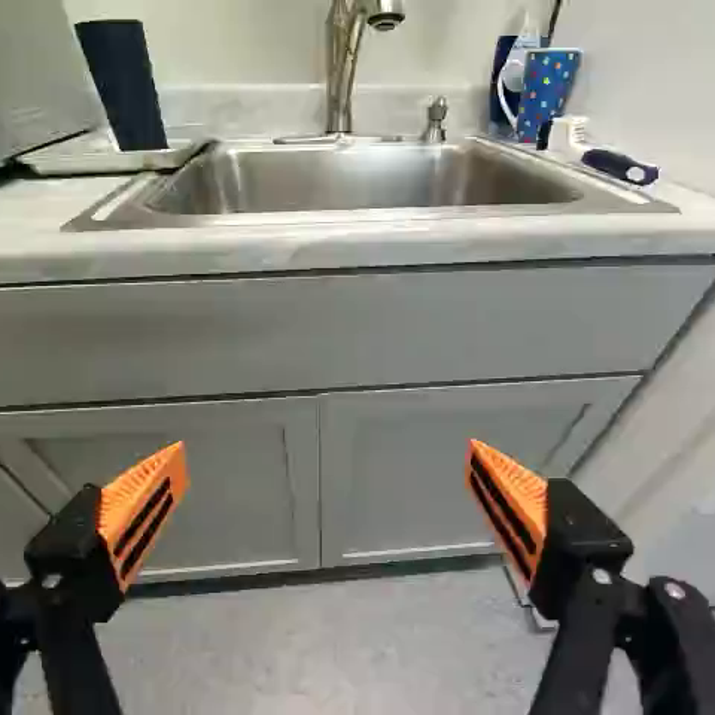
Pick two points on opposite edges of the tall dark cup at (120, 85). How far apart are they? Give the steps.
True size ≈ 7.8 cm
Edge pixels: (97, 91), (152, 79)
Size in pixels = √((152 - 97)² + (91 - 79)²) = 56 px
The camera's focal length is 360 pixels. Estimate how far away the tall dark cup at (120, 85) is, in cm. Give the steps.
Distance = focal length × true size / size in pixels = 360 × 7.8 / 56 = 50.1 cm
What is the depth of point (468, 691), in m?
0.68
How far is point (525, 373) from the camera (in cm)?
44.6
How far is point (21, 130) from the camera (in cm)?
48.9
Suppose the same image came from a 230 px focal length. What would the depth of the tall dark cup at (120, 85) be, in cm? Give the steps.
Distance = focal length × true size / size in pixels = 230 × 7.8 / 56 = 32.0 cm
